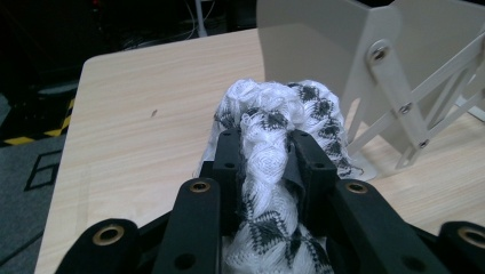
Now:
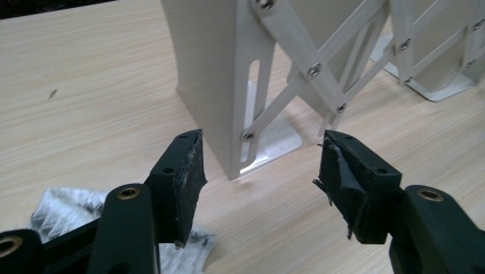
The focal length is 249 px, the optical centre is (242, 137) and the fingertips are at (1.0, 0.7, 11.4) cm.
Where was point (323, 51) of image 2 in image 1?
[415, 92]
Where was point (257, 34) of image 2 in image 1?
[365, 79]
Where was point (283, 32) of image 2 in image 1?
[386, 77]
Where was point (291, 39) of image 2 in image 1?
[391, 82]
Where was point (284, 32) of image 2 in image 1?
[387, 77]
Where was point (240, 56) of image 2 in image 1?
[347, 94]
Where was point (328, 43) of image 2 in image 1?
[422, 86]
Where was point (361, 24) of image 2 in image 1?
[454, 70]
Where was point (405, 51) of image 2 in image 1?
out of view
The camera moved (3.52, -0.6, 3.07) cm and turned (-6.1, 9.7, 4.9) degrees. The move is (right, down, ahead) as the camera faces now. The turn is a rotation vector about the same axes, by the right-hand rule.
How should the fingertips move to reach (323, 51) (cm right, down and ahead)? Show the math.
Match in image 1: (415, 92)
Lens distortion: small
Corrected for the turn = (415, 92) rotated by (6.1, -9.7, -4.9) degrees = (357, 58)
Disparity in x = 357 − 323 = 34 px
Pixels from centre = 357 − 242 = 115 px
Depth = (focal length × move right − pixels from centre × move ahead) / disparity = (249 × 3.52 − 115 × 3.07) / 34 = (876.48 − 353.05) / 34 = 523.43 / 34 = 15.4 cm
Right of the camera = (x − centre x) × depth / focal length = (323 − 242) × 15.4 / 249 = 5.0 cm
Down from the camera = (y − centre y) × depth / focal length = (51 − 137) × 15.4 / 249 = -5.3 cm
From the fingertips = (right, down, depth) − fingertips = (5.0, -5.3, 15.4) − (1.0, 0.7, 11.4) = (4.0, -6.0, 4.0) cm
Between the fingers? no
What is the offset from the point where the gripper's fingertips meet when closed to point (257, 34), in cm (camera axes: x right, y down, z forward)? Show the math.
Match in image 1: (365, 79)
Lens distortion: small
Corrected for the turn = (365, 79) rotated by (6.1, -9.7, -4.9) degrees = (313, 47)
Disparity in x = 313 − 257 = 56 px
Pixels from centre = 313 − 242 = 71 px
Depth = (focal length × move right − pixels from centre × move ahead) / disparity = (249 × 3.52 − 71 × 3.07) / 56 = (876.48 − 217.97) / 56 = 658.51 / 56 = 11.8 cm
Right of the camera = (x − centre x) × depth / focal length = (257 − 242) × 11.8 / 249 = 0.7 cm
Down from the camera = (y − centre y) × depth / focal length = (34 − 137) × 11.8 / 249 = -4.9 cm
From the fingertips = (right, down, depth) − fingertips = (0.7, -4.9, 11.8) − (1.0, 0.7, 11.4) = (-0.3, -5.6, 0.4) cm
Between the fingers? no
